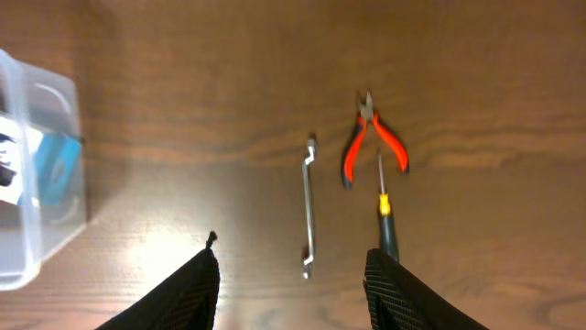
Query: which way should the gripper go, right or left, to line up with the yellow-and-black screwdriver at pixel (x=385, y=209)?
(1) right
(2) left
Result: (1) right
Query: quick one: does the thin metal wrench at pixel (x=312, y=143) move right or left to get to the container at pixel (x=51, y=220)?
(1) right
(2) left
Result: (2) left
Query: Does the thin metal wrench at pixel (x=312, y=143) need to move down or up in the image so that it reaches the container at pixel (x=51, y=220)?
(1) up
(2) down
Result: (2) down
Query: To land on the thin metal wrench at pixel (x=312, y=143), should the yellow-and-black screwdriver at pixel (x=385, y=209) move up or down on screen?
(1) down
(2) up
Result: (2) up
